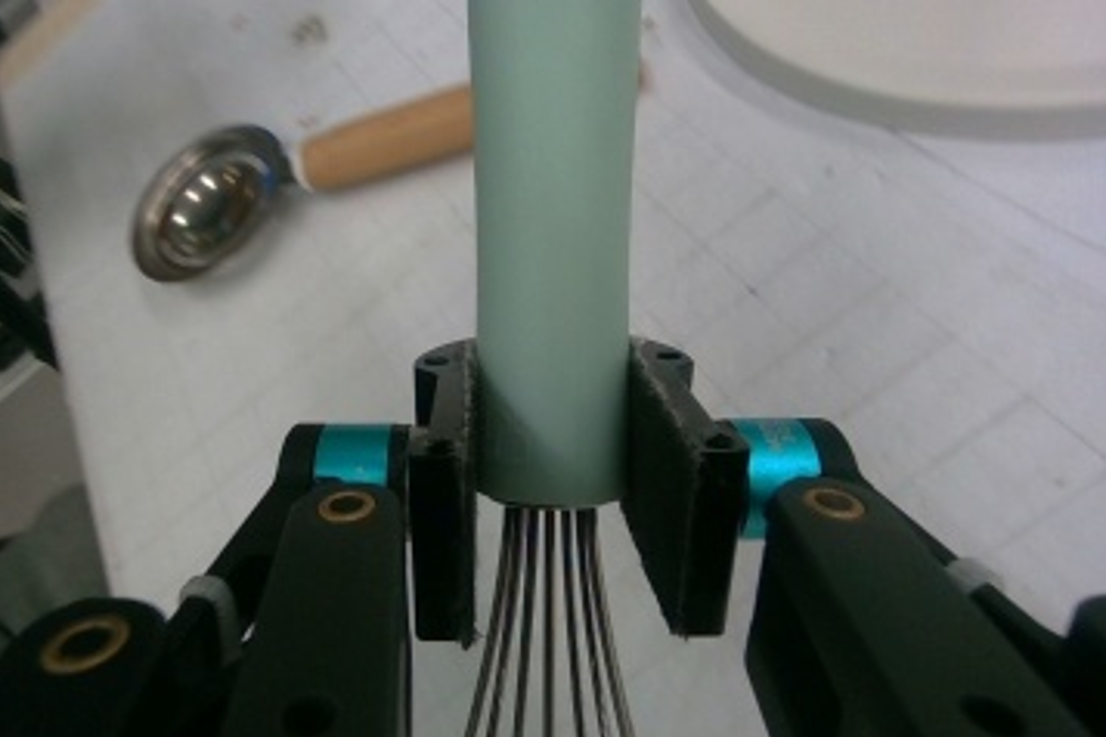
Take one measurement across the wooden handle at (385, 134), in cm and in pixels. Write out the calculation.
True size ~ 2.0 cm
Endpoints: (378, 112), (397, 171)
Size in pixels = sqrt((397 - 378)**2 + (171 - 112)**2) = 62 px
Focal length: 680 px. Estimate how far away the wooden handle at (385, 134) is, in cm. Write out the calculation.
Distance = focal length * true size / size in pixels = 680 * 2.0 / 62 = 21.9 cm
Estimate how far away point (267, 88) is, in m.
0.297
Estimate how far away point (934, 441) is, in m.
0.147
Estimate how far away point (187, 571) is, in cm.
21.6
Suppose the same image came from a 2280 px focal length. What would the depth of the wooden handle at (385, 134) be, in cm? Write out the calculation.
Distance = focal length * true size / size in pixels = 2280 * 2.0 / 62 = 73.5 cm
